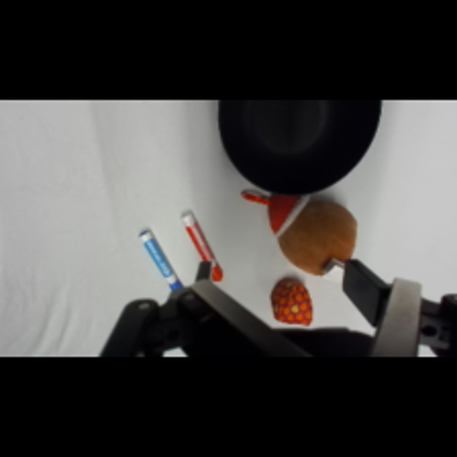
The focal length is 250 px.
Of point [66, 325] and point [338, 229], point [338, 229] is higher.
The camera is 36 centimetres above the table.
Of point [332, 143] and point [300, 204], point [300, 204] is higher.
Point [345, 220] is 6 centimetres above the table.
